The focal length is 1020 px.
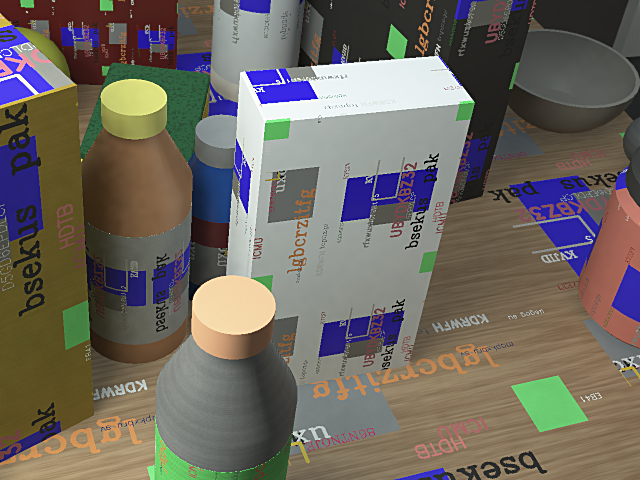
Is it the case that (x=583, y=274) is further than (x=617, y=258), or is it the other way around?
(x=583, y=274)

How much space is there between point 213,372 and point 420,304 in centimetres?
18.7

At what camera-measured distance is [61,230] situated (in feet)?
1.393

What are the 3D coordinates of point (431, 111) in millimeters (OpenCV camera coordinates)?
(49, -56, 446)

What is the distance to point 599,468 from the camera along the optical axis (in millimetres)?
526

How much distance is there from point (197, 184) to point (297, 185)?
0.329 feet

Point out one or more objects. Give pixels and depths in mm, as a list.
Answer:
- bottle [136,227]: 481 mm
- bowl [571,81]: 795 mm

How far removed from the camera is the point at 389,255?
0.499 m

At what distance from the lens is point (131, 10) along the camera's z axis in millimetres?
701

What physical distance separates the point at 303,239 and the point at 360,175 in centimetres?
4.2

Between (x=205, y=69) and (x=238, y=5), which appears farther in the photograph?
(x=205, y=69)

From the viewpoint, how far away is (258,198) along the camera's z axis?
17.59 inches

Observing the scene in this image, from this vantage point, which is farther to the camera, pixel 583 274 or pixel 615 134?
pixel 615 134

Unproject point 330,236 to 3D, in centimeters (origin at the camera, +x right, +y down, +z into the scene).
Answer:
(0.5, -0.2, 47.7)

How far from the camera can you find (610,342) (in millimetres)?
597

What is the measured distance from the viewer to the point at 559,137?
2.474ft

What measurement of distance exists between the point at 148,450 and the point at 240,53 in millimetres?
317

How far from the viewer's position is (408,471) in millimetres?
511
